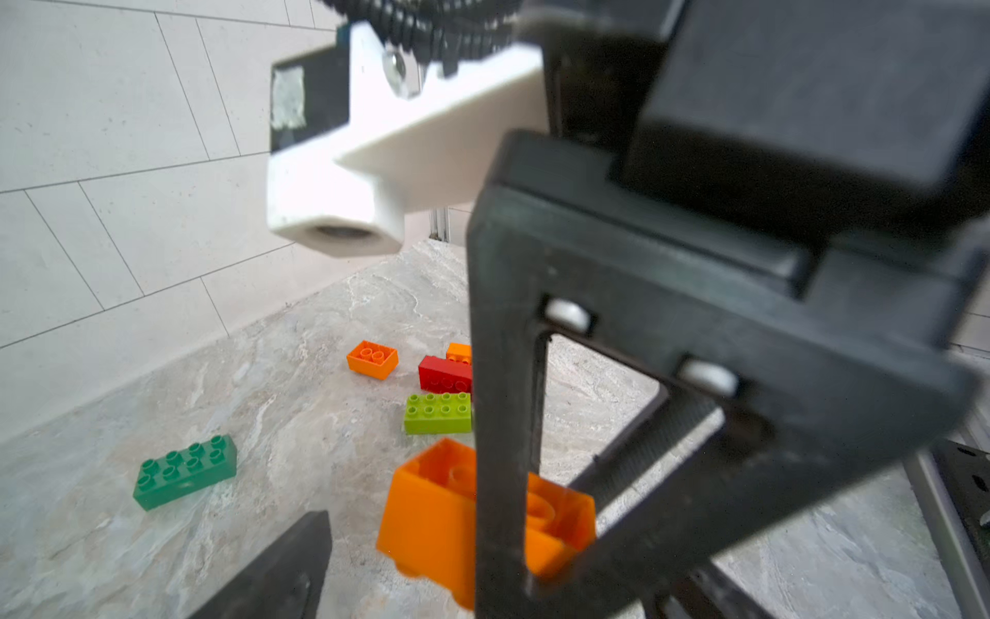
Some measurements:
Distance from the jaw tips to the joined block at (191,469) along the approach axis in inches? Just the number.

5.3

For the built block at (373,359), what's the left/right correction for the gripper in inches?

left by 4.7

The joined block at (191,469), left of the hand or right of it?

left

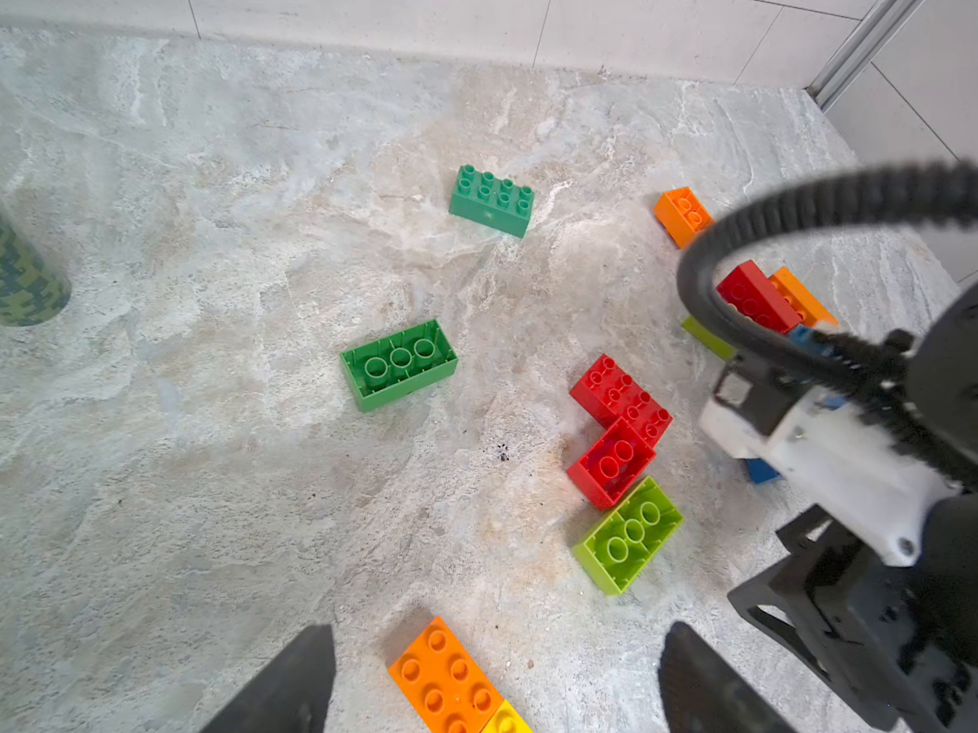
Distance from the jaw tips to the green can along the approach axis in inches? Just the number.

6.0

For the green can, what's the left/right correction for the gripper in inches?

left by 9.5

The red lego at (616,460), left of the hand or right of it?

right

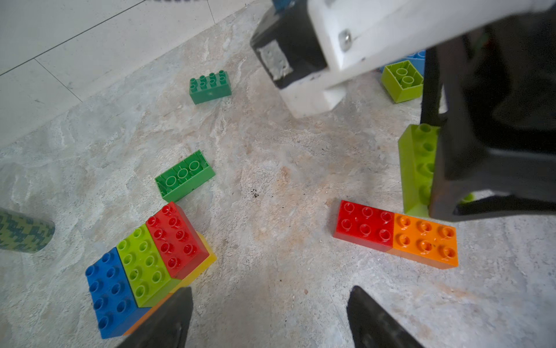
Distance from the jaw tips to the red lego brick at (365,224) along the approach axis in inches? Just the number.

3.1

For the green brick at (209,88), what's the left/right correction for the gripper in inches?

left by 3.7

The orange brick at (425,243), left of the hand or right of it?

right

